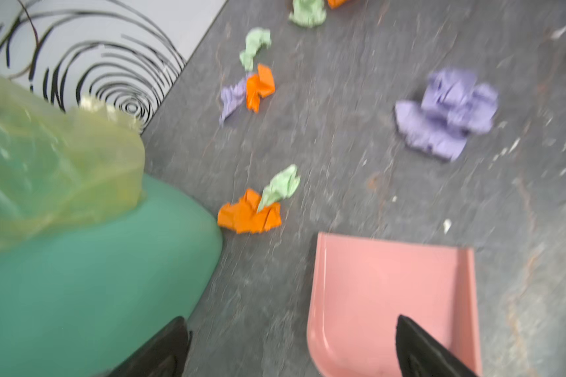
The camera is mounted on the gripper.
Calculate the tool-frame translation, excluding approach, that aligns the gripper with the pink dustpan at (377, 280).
Move the gripper 91 mm right and 85 mm down.

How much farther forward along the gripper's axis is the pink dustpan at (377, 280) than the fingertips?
109 mm more.

